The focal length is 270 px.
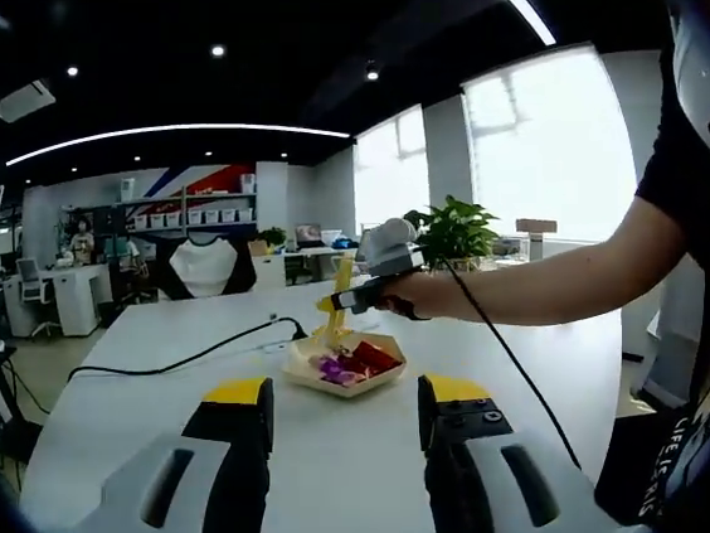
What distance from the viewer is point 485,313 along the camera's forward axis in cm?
27.9

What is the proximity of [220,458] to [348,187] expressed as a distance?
4715mm

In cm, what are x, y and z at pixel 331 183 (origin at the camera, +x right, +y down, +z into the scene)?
(-45.0, -162.3, 497.7)

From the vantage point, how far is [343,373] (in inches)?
14.08

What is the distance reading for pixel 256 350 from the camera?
0.506 metres

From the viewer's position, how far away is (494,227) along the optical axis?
2340 millimetres

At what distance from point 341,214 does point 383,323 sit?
4.241 meters

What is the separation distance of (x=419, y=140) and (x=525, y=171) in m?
1.524

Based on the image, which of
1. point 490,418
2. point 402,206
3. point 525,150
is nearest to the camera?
point 490,418

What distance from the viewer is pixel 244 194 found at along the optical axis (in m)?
4.599

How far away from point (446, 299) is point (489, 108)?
9.017 ft

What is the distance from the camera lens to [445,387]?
9.4 centimetres

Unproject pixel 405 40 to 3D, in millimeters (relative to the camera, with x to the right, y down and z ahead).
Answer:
(522, -2195, 1848)

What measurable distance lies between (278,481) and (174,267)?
104.6 cm

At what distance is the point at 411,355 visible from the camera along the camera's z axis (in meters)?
0.478

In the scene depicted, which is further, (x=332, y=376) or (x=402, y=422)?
(x=332, y=376)

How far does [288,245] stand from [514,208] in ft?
8.624

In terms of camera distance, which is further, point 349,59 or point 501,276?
point 349,59

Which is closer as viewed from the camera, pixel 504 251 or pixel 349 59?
pixel 504 251

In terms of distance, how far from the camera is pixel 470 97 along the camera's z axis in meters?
2.257

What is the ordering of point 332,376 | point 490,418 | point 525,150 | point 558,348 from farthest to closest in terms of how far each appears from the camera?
point 525,150, point 558,348, point 332,376, point 490,418

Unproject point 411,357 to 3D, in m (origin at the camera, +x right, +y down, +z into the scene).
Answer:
(0.107, 0.172, 0.474)

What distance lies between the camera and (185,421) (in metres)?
0.256
